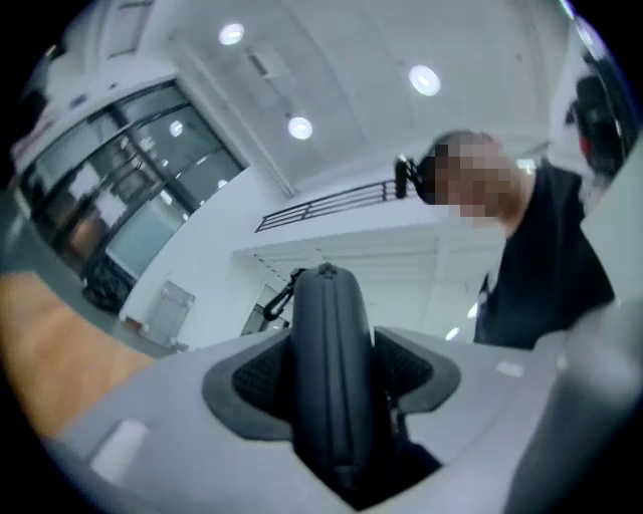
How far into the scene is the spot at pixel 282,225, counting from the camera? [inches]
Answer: 100.1 in.
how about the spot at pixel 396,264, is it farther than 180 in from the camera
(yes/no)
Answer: No
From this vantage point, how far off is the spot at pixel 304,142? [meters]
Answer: About 3.136 m from the camera.
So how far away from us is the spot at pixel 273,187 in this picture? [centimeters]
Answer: It's roughly 380.9 cm from the lens.
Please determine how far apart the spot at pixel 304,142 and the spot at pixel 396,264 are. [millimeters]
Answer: Around 3415 mm, point to point.
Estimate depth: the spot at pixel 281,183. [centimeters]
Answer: Roughly 381.3 cm from the viewpoint.
